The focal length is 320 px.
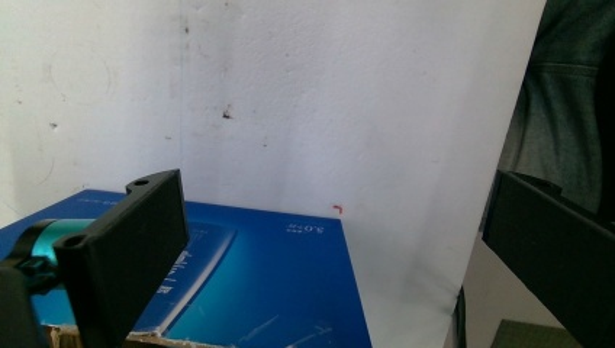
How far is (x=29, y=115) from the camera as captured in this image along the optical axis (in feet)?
0.905

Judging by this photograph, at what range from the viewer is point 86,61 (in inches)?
10.41

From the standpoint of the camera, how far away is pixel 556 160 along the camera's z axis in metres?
0.351

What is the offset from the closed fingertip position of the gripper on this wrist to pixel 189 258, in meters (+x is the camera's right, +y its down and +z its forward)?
(-0.089, 0.049, 0.097)

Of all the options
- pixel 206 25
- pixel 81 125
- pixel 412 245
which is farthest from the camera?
pixel 412 245

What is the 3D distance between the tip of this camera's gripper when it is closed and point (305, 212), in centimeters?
19.7

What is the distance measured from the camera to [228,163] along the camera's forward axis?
0.957ft

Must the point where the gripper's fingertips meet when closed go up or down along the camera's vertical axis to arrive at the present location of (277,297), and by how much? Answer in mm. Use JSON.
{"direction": "down", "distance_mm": 66}

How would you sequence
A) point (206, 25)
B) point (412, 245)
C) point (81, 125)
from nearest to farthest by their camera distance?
point (206, 25) → point (81, 125) → point (412, 245)

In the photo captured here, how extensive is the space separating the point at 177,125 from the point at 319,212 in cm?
15.4

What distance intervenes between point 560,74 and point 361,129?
0.259 metres

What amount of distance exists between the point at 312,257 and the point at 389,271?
0.132m

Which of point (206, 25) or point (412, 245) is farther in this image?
point (412, 245)

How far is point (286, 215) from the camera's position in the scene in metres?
0.301

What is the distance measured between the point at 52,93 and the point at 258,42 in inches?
7.28

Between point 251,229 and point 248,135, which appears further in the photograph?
point 248,135

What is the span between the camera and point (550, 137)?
13.88 inches

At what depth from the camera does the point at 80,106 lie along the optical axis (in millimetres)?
275

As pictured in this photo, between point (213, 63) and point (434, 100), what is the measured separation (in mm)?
196

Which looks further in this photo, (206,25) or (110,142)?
(110,142)

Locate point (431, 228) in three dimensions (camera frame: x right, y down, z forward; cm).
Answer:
(12.5, 5.5, 31.7)

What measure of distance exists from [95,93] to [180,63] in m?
0.081

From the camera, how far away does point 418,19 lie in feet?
0.858

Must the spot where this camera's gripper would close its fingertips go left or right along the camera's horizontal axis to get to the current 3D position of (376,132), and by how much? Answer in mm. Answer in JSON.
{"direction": "right", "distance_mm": 53}

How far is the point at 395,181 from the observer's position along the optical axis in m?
0.302

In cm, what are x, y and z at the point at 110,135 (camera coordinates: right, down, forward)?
(-17.7, -3.5, 28.2)

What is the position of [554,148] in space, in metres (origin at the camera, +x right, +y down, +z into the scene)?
(0.278, -0.029, 0.351)
